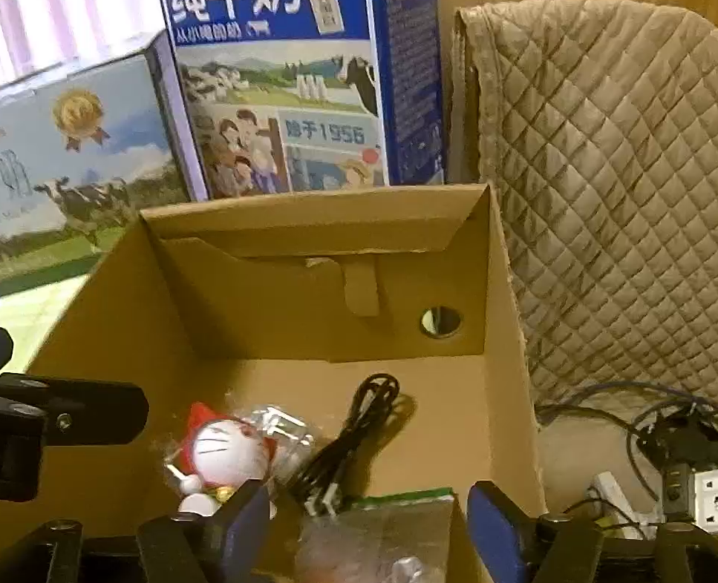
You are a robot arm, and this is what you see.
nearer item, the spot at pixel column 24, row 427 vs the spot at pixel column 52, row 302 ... the spot at pixel column 24, row 427
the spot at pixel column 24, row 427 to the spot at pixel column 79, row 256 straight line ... 45.5 centimeters
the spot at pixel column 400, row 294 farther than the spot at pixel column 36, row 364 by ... 11.2 centimeters
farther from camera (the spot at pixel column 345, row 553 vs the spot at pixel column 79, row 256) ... the spot at pixel column 79, row 256
